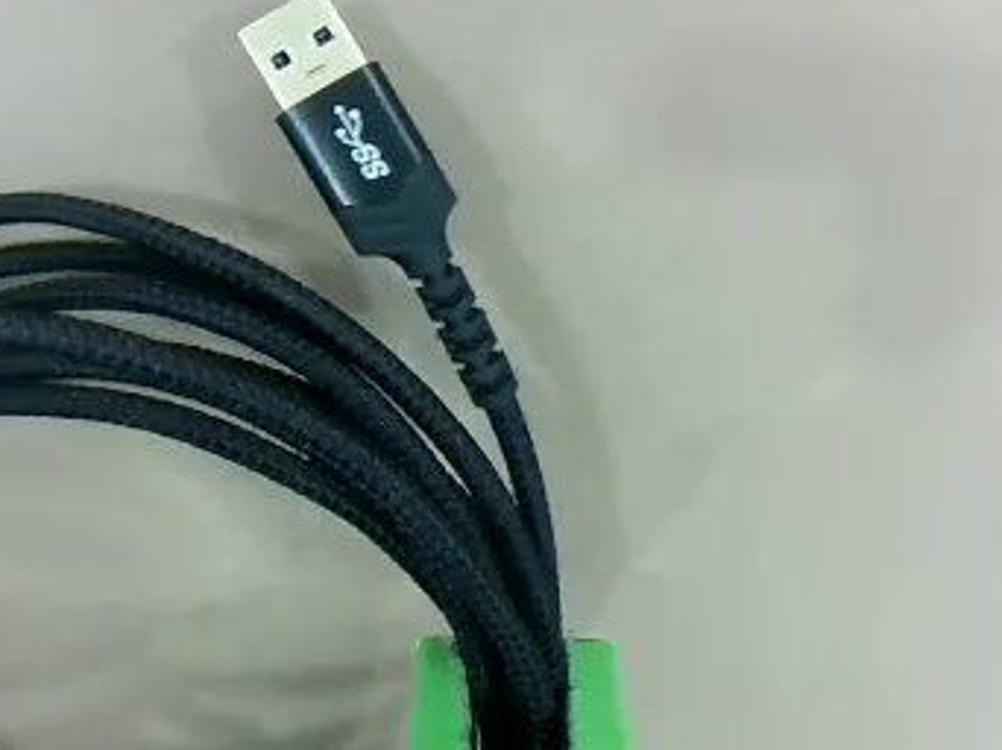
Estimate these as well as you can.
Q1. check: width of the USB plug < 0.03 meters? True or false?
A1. true

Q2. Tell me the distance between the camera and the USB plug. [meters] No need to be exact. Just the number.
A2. 0.12

